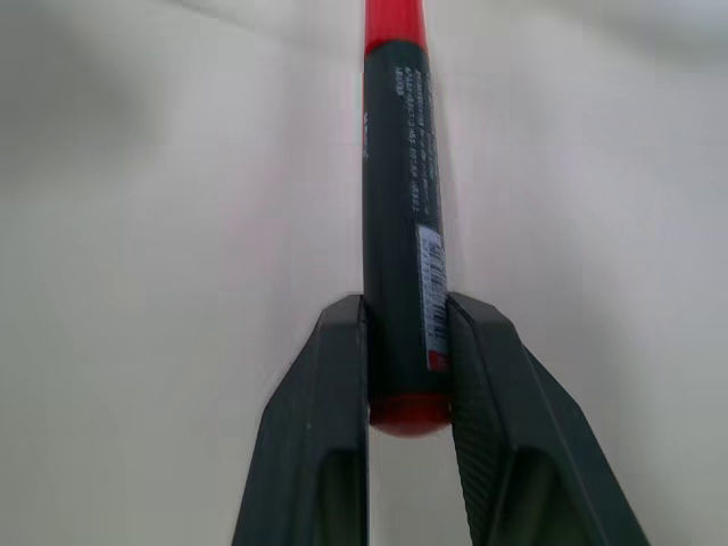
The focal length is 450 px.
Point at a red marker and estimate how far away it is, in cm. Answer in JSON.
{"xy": [400, 193], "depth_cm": 9.2}
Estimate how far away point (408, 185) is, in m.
0.093
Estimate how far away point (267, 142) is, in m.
0.146
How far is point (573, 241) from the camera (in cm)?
14.4
